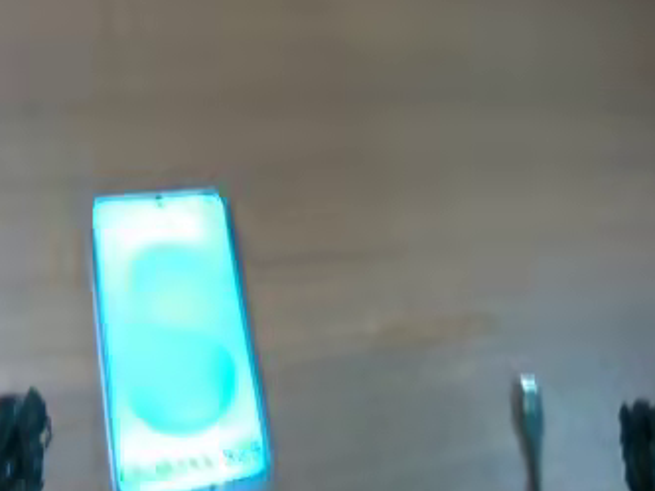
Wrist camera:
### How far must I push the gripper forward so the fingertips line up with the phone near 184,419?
About 154mm

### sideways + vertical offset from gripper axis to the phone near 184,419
76mm left, 149mm down

